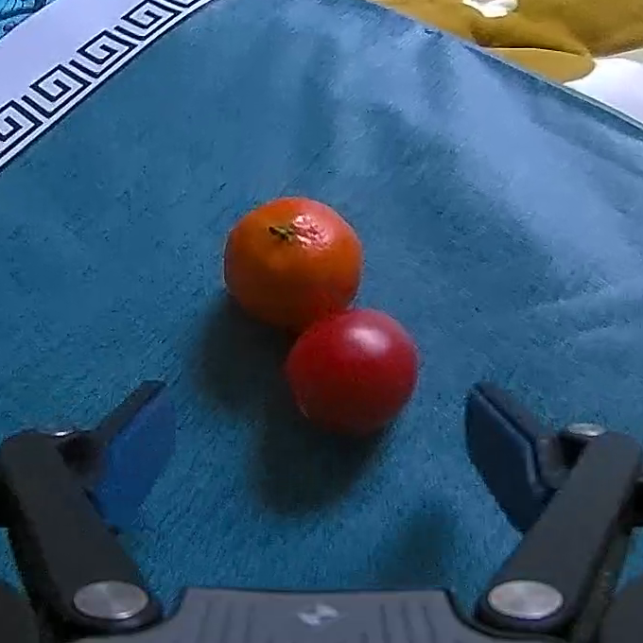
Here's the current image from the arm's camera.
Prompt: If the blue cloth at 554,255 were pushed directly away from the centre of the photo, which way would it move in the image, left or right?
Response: right

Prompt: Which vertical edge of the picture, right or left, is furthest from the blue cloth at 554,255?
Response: left

